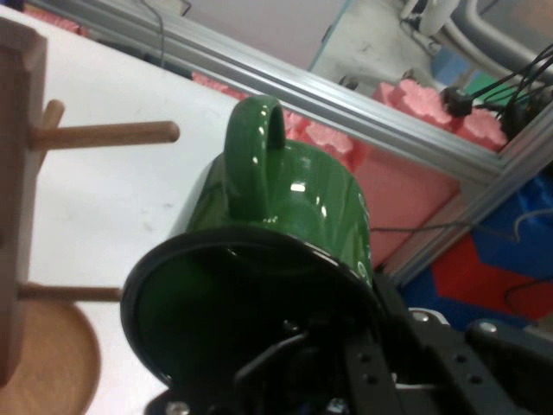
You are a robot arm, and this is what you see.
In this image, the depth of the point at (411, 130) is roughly 110.2 cm.
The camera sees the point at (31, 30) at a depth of 18.6 cm.
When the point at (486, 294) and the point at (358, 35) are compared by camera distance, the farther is the point at (358, 35).
